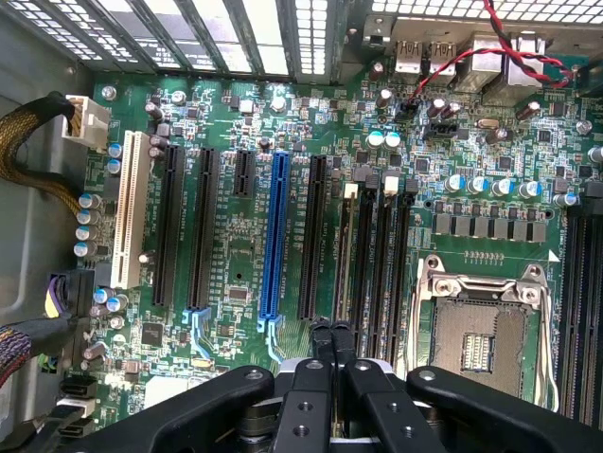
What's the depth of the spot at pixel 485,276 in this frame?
Roughly 0.205 m from the viewpoint.
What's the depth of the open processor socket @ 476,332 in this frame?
Roughly 0.202 m from the viewpoint.
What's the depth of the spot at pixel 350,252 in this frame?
Roughly 0.207 m from the viewpoint.
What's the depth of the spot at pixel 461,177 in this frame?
Roughly 0.200 m from the viewpoint.
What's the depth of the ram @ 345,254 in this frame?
Roughly 0.207 m from the viewpoint.
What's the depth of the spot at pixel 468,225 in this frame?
Roughly 0.201 m from the viewpoint.
